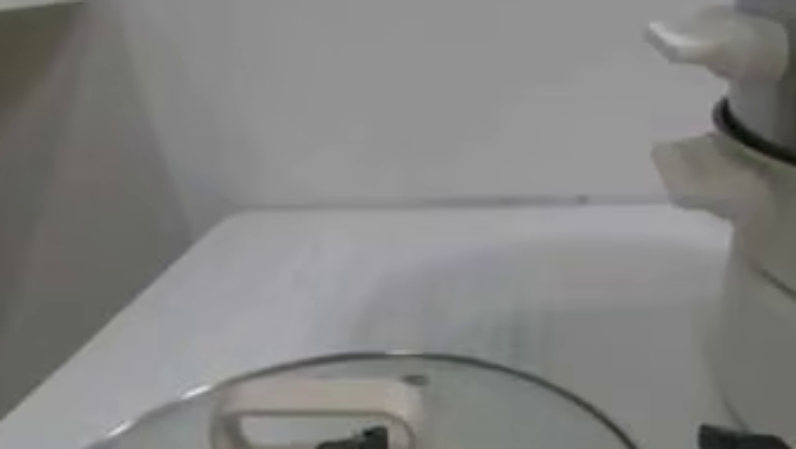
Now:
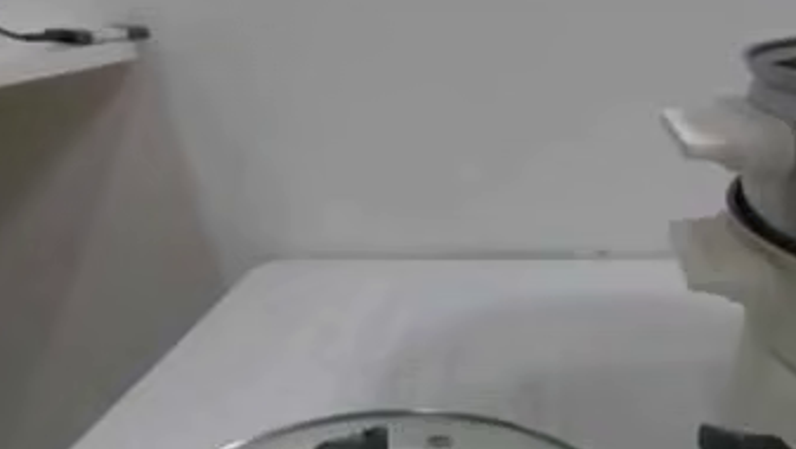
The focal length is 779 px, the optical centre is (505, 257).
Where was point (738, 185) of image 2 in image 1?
[725, 104]
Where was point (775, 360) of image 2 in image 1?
[764, 281]
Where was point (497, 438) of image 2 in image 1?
[475, 377]
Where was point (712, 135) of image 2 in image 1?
[700, 39]
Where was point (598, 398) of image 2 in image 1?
[580, 337]
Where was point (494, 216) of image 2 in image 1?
[470, 161]
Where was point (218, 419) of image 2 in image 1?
[183, 366]
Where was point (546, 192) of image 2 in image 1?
[524, 136]
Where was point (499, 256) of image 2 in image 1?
[476, 203]
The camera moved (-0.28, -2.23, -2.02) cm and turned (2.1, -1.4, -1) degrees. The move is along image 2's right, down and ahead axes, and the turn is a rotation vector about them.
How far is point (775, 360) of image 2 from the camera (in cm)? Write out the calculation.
Match in image 1: (764, 281)
Lens distortion: small
With the camera's turn undone = (764, 281) rotated by (-2.1, 1.4, 1) degrees = (785, 315)
Shift in y = 315 - 360 = -45 px
Pixels from centre = 315 - 257 = 58 px
Depth = (focal length * move down - pixels from centre * move ahead) / shift = (779 * (-2.23) - 58 * (-2.02)) / (-45) = (-1737.17 - (-117.16)) / (-45) = -1620.01 / (-45) = 36.0 cm
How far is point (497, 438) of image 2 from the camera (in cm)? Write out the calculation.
Match in image 1: (475, 377)
Lens distortion: small
With the camera's turn undone = (475, 377) rotated by (-2.1, 1.4, 1) degrees = (492, 406)
Shift in y = 406 - 438 = -32 px
Pixels from centre = 406 - 257 = 149 px
Depth = (focal length * move down - pixels from centre * move ahead) / shift = (779 * (-2.23) - 149 * (-2.02)) / (-32) = (-1737.17 - (-300.98)) / (-32) = -1436.19 / (-32) = 44.9 cm
